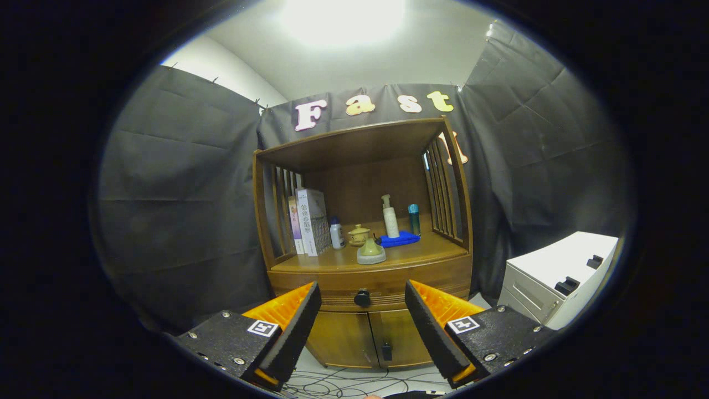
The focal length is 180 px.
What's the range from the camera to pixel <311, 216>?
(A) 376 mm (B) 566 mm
(B) 566 mm
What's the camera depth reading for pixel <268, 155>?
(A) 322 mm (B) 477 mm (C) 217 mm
(B) 477 mm
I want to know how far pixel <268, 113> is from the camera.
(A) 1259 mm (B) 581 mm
(A) 1259 mm
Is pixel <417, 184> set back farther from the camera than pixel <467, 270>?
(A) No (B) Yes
(B) Yes
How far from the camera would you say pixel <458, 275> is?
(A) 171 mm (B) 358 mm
(B) 358 mm
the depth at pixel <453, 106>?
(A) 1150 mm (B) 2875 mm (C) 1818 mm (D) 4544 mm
(A) 1150 mm
